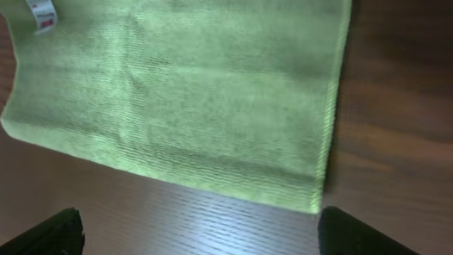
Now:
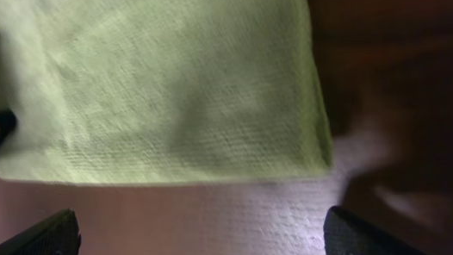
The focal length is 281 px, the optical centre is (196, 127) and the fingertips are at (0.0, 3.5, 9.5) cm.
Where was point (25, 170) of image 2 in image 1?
[55, 141]
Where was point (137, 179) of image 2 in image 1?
[187, 184]
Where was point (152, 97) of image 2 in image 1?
[217, 136]
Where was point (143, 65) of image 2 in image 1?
[214, 112]
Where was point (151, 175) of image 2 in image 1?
[202, 185]
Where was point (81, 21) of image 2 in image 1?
[170, 59]
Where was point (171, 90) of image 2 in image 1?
[233, 138]
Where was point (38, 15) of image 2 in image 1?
[129, 34]
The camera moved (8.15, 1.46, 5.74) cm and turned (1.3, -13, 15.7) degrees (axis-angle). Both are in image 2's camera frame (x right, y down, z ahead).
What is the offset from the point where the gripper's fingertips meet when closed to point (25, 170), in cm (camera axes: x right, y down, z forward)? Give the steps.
Same point in image 1: (55, 141)
Lens distortion: small
Corrected for the turn = (55, 141) rotated by (-1.3, 13, -15.7) degrees = (136, 173)
Disparity in x = 136 − 25 = 111 px
Pixels from centre = 136 − 196 = -60 px
Depth = (focal length × move right − pixels from centre × move ahead) ÷ disparity = (281 × 8.15 − (-60) × 5.74) ÷ 111 = (2290.15 − (-344.4)) ÷ 111 = 2634.55 ÷ 111 = 23.7 cm
Right of the camera ≈ -14.6 cm
Down from the camera ≈ 3.6 cm
From the fingertips = (right, down, depth) − fingertips = (-14.6, 3.6, 23.7) − (0.0, 3.5, 9.5) = (-14.6, 0.1, 14.2) cm
Would closing now pinch that exact spot? no
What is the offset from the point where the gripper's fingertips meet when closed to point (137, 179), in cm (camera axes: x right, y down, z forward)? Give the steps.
Same point in image 1: (187, 184)
Lens distortion: small
Corrected for the turn = (187, 184) rotated by (-1.3, 13, -15.7) degrees = (268, 184)
Disparity in x = 268 − 137 = 131 px
Pixels from centre = 268 − 196 = 72 px
Depth = (focal length × move right − pixels from centre × move ahead) ÷ disparity = (281 × 8.15 − 72 × 5.74) ÷ 131 = (2290.15 − 413.28) ÷ 131 = 1876.87 ÷ 131 = 14.3 cm
Right of the camera = (x − centre x) × depth ÷ focal length = (137 − 196) × 14.3 ÷ 281 = -3.0 cm
Down from the camera = (y − centre y) × depth ÷ focal length = (179 − 127) × 14.3 ÷ 281 = 2.6 cm
From the fingertips = (right, down, depth) − fingertips = (-3.0, 2.6, 14.3) − (0.0, 3.5, 9.5) = (-3.0, -0.9, 4.8) cm
Would closing now pinch that exact spot? no
